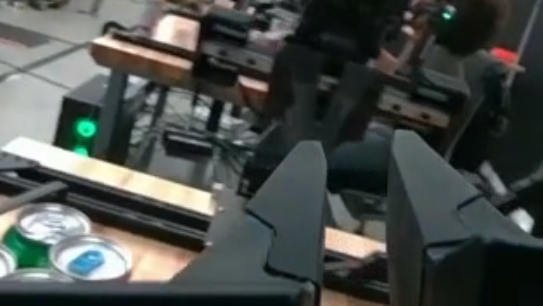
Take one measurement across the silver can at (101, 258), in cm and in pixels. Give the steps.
Actual span: about 5.0 cm
Endpoints: (51, 258), (130, 258)
Span in pixels = 130 - 51 = 79 px
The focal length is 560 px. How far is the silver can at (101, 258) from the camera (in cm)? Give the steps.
Distance from the camera = focal length * actual span / span in pixels = 560 * 5.0 / 79 = 35.4 cm
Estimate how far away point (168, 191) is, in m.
0.867
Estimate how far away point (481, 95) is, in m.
2.209
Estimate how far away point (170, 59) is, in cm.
183.5
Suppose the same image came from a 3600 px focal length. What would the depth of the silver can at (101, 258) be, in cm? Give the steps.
Distance from the camera = focal length * actual span / span in pixels = 3600 * 5.0 / 79 = 227.8 cm
